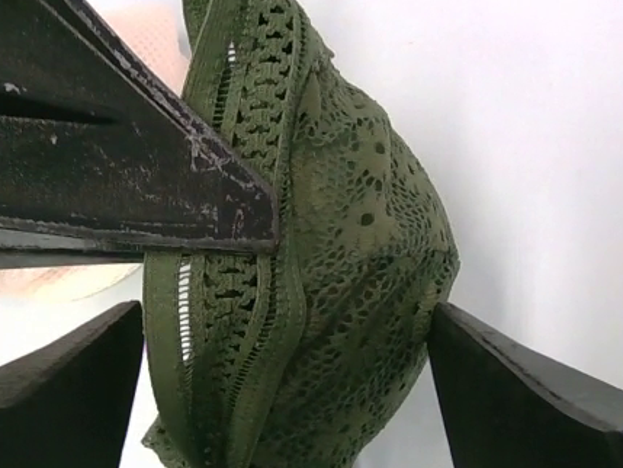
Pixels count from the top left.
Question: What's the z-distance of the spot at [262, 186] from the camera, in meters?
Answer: 0.110 meters

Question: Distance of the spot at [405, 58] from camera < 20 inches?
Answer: yes

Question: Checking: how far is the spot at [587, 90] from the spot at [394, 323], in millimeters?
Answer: 188 millimeters

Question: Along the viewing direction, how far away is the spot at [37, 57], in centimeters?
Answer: 9.6 centimeters

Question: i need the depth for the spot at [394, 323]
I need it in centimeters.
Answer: 12.9 centimeters

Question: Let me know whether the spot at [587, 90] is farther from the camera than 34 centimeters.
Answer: no

